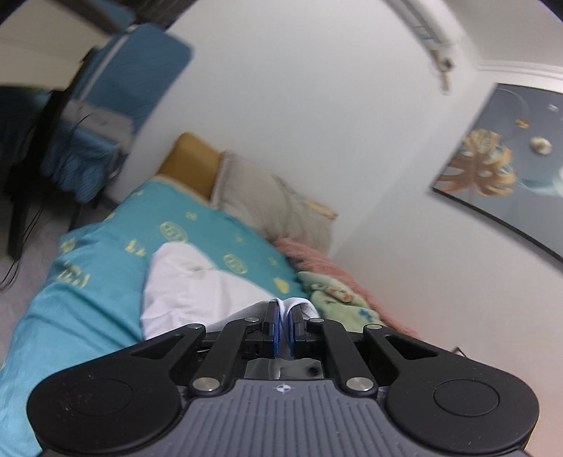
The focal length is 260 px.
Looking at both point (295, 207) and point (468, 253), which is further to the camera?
point (295, 207)

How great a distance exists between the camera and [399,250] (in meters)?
1.220

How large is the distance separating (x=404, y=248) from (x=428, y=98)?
3.249 ft

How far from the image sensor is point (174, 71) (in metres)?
0.921

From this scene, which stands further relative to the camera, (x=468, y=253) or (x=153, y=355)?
(x=468, y=253)

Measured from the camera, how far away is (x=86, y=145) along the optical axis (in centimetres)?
62.8

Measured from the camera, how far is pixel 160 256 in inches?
17.59

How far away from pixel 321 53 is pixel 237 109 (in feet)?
1.733

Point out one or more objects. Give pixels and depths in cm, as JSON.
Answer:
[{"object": "pink fuzzy blanket", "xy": [316, 257], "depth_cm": 107.0}, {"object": "teal bedsheet", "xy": [87, 298], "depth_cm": 27.2}, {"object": "pale green printed quilt", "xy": [331, 291], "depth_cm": 88.9}, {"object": "yellow-brown headboard", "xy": [189, 165], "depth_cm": 101.3}, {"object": "white garment", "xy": [196, 284], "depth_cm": 39.7}, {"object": "beige pillow", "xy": [267, 196], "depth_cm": 110.9}]

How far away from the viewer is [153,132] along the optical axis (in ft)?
3.422

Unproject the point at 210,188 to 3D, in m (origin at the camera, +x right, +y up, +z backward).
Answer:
(-0.311, 0.236, -1.055)

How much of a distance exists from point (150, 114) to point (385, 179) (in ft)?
4.406

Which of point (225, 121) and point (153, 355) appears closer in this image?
point (153, 355)

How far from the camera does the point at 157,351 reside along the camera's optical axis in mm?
76

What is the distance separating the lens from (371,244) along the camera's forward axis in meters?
1.403

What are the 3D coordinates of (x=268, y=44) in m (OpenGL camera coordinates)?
(-0.074, 0.964, -0.984)

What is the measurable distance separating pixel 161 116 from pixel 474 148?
1.580 metres

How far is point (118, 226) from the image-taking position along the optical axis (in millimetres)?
472
